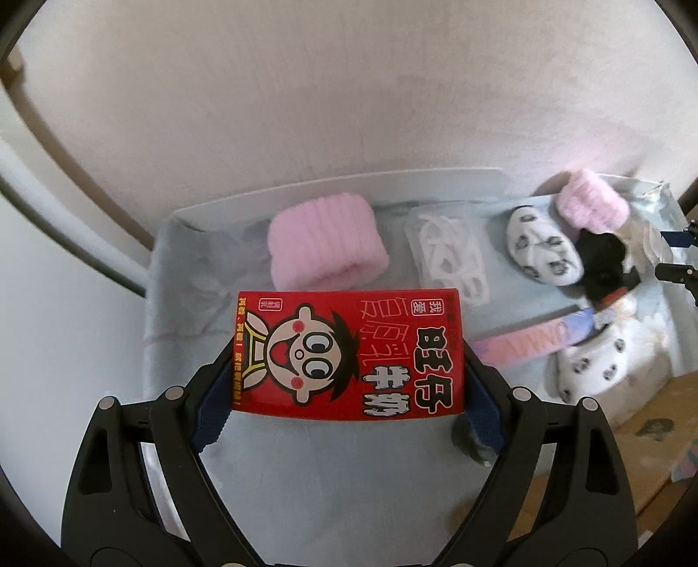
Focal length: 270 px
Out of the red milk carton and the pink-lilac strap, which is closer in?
red milk carton
